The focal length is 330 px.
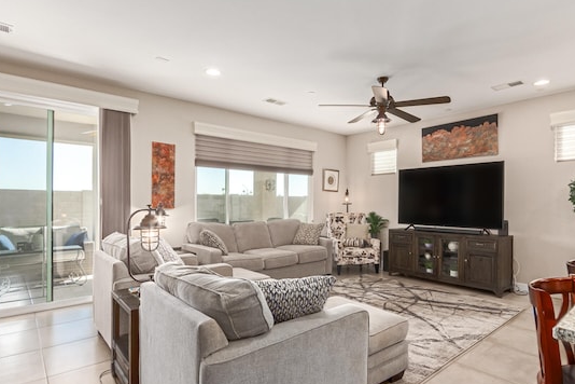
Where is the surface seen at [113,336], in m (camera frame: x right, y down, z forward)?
(-1.22, 1.01, 2.37)

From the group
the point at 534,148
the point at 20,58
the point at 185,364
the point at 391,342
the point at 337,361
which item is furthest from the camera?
the point at 534,148

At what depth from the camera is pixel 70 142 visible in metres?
4.12

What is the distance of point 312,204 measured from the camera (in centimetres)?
639

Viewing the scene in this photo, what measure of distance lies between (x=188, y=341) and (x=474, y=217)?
14.7 feet

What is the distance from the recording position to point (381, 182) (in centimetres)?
627

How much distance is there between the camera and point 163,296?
1671 mm

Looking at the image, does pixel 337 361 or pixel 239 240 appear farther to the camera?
pixel 239 240

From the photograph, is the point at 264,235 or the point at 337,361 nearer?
the point at 337,361

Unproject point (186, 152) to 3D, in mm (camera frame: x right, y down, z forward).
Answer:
(-1450, -567, 4866)

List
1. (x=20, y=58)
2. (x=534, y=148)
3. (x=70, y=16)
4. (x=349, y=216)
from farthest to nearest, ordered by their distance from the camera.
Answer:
(x=349, y=216), (x=534, y=148), (x=20, y=58), (x=70, y=16)

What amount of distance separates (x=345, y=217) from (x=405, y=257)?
4.36 feet

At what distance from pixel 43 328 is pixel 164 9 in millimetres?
3117

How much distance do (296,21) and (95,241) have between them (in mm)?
3516

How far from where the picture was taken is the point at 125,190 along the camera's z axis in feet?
13.9

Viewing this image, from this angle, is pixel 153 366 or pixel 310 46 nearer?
pixel 153 366

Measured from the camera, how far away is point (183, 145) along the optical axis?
15.9ft

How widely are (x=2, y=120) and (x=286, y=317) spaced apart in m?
3.95

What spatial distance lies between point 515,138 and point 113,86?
214 inches

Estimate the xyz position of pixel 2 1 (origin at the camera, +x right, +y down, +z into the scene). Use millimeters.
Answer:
(-2051, -1371, 2508)

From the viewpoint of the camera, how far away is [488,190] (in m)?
4.46

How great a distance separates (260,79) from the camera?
13.0ft

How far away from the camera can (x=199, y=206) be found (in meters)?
5.10
